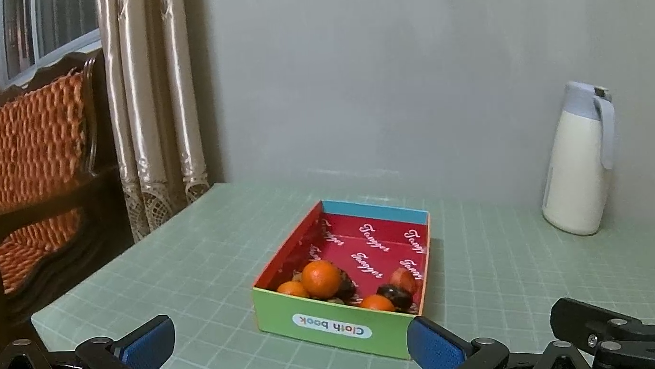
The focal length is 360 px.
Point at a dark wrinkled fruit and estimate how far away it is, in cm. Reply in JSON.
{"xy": [399, 296], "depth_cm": 35.4}
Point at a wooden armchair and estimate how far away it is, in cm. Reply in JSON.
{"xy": [37, 182], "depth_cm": 88.2}
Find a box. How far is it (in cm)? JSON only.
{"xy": [367, 240], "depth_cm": 52.3}
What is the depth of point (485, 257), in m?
0.461
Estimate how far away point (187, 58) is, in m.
0.702
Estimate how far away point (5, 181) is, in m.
0.986
